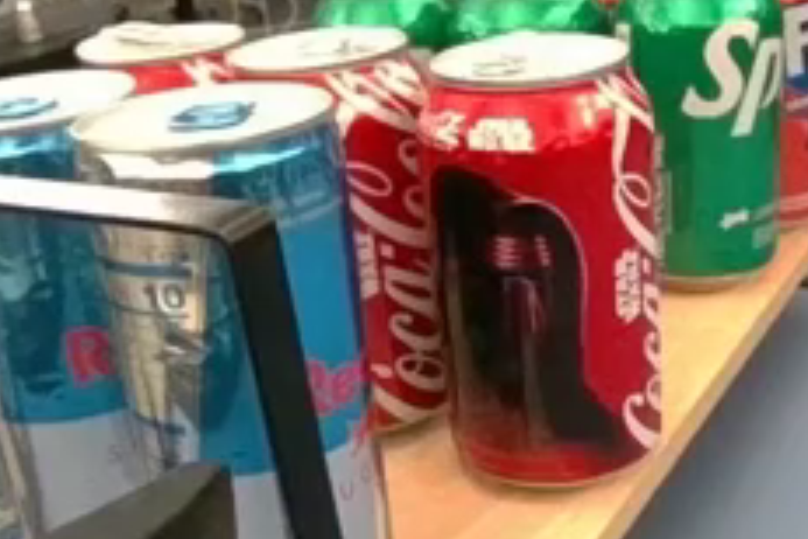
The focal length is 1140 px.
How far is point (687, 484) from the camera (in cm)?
41.7
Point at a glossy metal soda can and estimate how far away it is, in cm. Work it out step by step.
Location: (547, 250)
Opposite edges: (440, 269), (663, 250)
Span in pixels = sqrt((663 - 440)^2 + (269 - 250)^2) = 224 px
Actual span ≈ 6.3 cm
Depth = focal length * actual span / span in pixels = 1140 * 6.3 / 224 = 32.1 cm
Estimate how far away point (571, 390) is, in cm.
31.9
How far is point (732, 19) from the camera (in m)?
0.409
